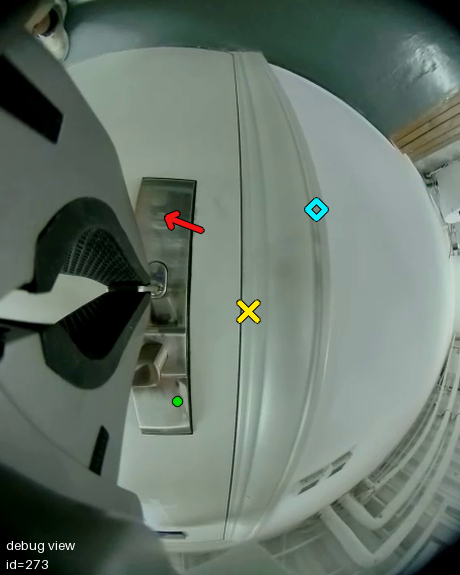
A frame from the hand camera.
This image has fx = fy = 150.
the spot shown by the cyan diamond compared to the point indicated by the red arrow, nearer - the point indicated by the red arrow
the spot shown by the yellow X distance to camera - 171 mm
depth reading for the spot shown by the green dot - 145 mm
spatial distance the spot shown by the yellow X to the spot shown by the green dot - 133 mm
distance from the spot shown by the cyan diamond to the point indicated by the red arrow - 186 mm
